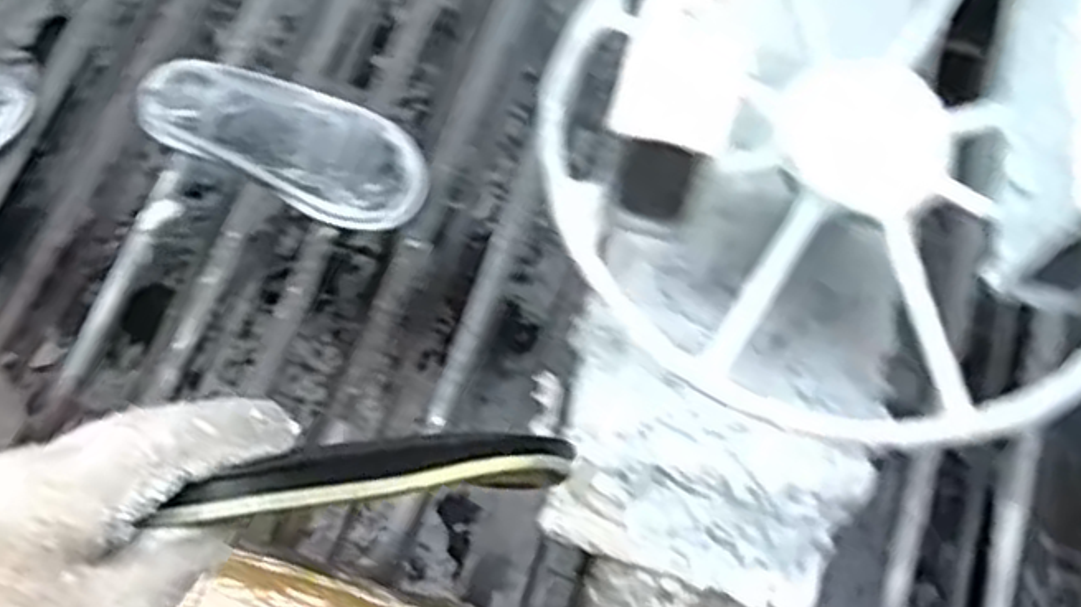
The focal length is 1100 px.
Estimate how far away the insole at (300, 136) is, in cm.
83.8
